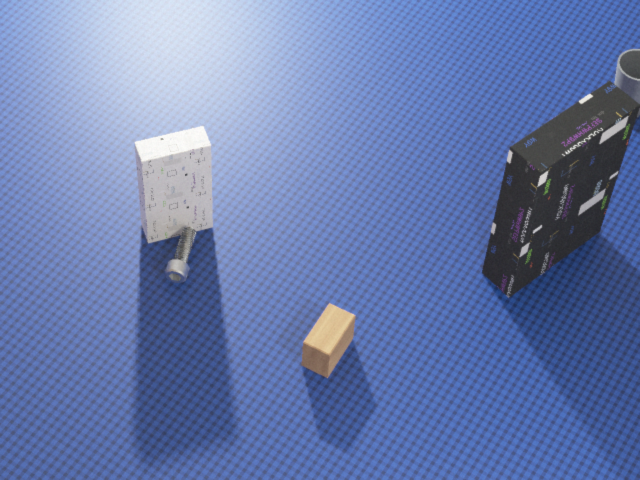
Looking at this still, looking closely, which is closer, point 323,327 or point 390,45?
point 323,327

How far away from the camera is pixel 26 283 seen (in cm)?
204.4

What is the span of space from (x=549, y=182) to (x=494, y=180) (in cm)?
30.9

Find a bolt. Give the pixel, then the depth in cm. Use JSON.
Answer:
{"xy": [181, 257], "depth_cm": 205.3}

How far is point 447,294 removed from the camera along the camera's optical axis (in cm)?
206.5

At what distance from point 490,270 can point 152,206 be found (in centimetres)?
47.9

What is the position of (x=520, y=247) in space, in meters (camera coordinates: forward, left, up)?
(1.974, -0.268, -0.010)

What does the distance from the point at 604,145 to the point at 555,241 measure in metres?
0.174

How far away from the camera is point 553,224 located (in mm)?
1995

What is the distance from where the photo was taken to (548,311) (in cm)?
205.5

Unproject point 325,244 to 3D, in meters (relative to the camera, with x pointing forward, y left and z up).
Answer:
(2.108, -0.008, -0.006)

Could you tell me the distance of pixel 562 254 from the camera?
82.56 inches

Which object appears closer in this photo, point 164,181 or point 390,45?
point 164,181

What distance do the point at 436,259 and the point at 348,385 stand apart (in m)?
0.248

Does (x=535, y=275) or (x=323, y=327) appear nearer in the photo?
(x=323, y=327)

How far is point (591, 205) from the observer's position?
204.6 centimetres

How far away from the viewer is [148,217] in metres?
2.048

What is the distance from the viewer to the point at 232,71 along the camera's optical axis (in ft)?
7.557
